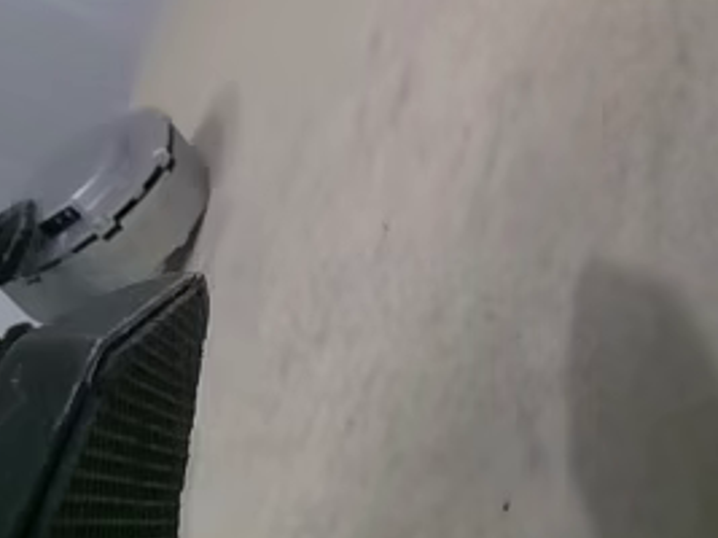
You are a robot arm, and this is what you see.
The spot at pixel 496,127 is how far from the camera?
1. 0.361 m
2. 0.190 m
2
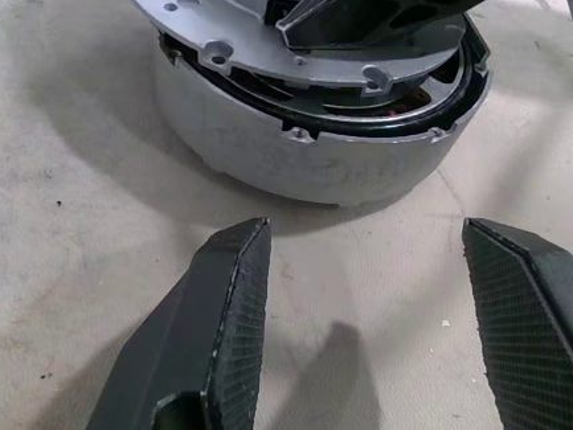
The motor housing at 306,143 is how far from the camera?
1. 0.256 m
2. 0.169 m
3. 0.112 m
3
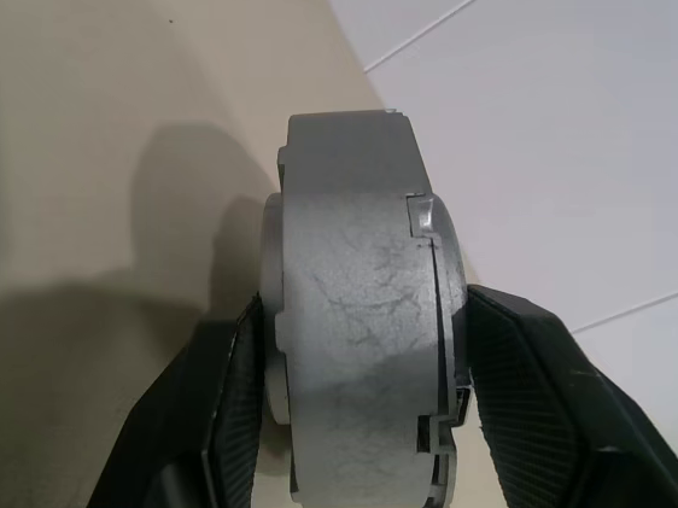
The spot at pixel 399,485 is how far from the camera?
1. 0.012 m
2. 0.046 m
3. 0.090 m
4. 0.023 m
3
